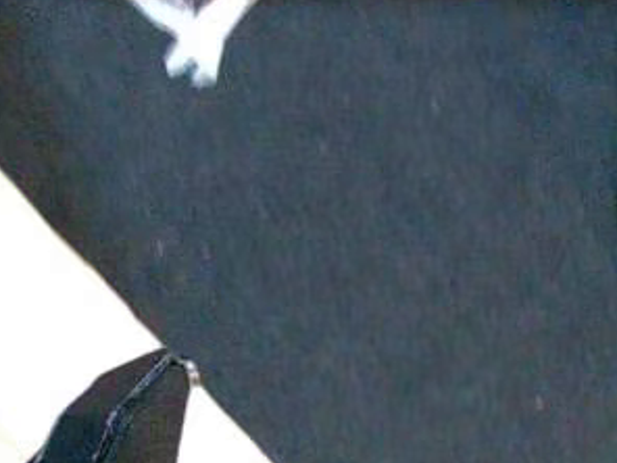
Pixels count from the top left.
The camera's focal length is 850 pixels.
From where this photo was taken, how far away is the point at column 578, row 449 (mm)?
649 millimetres from the camera.
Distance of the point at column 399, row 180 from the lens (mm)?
I'd say 641 millimetres.
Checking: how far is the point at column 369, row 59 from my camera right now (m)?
Depth: 0.630 metres.
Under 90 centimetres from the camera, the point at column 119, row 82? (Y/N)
Y
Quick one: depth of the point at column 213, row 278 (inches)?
Maybe 27.6 inches.
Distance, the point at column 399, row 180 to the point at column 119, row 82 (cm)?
My estimate is 23.6 centimetres.
